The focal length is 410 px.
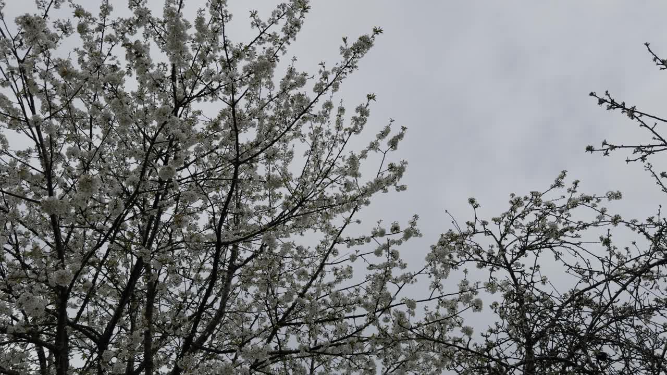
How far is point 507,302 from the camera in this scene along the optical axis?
438 cm

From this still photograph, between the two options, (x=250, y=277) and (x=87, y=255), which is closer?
(x=87, y=255)

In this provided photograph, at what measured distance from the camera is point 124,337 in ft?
19.0

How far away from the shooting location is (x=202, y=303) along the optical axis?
16.9 ft

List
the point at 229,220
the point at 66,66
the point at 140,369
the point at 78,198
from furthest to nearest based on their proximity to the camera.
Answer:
the point at 229,220 → the point at 140,369 → the point at 66,66 → the point at 78,198

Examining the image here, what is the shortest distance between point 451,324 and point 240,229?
3.56 m

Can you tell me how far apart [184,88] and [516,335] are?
4.98 m

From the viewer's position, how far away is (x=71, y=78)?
15.3ft

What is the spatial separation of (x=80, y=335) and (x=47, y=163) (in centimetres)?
290

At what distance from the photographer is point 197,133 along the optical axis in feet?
16.8

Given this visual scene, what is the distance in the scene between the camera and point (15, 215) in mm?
5418

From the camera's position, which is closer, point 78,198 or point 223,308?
point 78,198

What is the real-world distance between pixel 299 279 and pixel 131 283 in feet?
8.25

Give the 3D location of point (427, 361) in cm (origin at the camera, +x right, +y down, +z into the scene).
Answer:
(158, 292, 687)

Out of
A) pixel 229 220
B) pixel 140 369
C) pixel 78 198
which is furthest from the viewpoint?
pixel 229 220

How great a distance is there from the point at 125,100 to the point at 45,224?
1837 mm

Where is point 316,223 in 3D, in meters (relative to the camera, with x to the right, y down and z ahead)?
(-0.31, 0.65, 7.33)

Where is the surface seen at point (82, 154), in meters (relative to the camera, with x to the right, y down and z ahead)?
(-3.51, -0.46, 5.71)

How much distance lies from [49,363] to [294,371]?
3.65 meters

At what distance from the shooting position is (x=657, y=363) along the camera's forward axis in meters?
2.97

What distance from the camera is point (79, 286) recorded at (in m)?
5.50

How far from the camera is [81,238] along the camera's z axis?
587 cm

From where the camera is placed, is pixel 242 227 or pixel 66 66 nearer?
pixel 66 66
